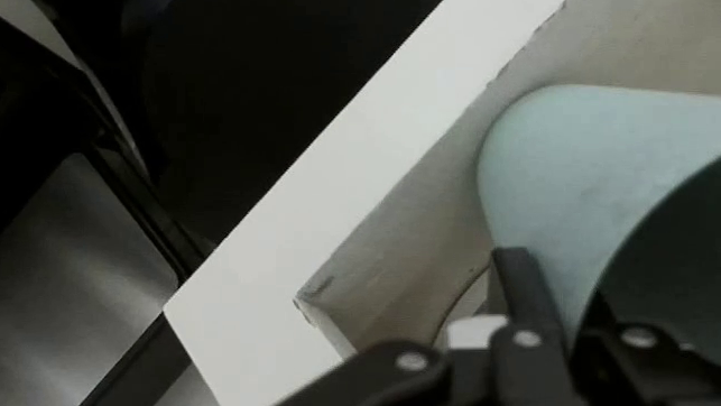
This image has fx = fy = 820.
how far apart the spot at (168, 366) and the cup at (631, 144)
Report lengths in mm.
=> 500
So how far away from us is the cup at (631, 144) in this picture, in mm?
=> 157
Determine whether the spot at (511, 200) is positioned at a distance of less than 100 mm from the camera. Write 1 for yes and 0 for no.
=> 0
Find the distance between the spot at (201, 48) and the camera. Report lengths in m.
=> 0.428
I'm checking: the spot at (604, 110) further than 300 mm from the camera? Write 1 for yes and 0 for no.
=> 0
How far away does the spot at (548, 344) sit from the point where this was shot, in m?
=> 0.125
